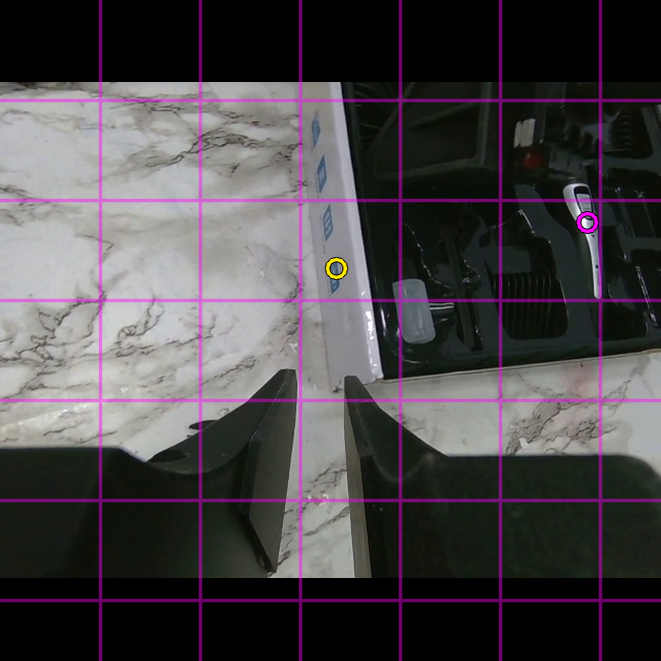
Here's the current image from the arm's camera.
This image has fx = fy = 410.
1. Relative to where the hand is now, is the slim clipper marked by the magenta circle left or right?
Right.
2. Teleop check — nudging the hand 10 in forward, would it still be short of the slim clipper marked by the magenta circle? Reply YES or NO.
NO.
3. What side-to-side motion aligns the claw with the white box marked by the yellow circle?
Right by 0.3 in.
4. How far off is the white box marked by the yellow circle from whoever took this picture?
8.2 in.
